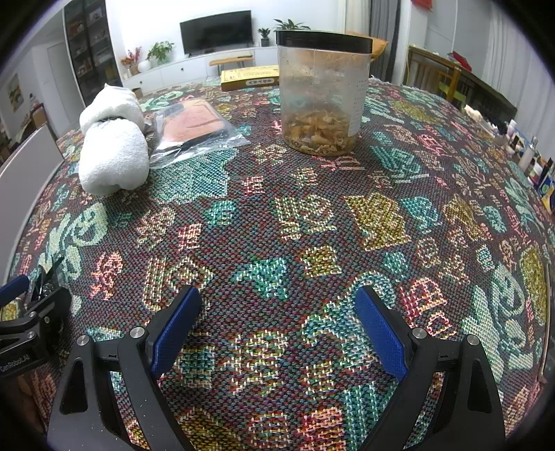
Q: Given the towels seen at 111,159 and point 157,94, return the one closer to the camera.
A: the towels seen at 111,159
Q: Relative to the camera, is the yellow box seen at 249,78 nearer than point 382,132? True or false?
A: false
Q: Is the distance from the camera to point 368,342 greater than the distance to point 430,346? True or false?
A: true
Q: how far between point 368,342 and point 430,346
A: 44 mm
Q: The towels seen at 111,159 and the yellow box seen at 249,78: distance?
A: 319 mm
